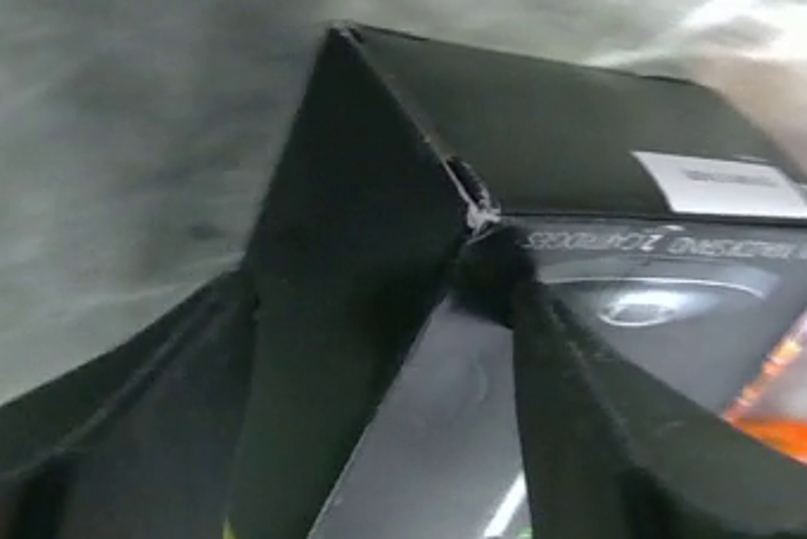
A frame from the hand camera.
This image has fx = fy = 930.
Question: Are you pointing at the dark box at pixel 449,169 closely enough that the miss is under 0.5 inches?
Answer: No.

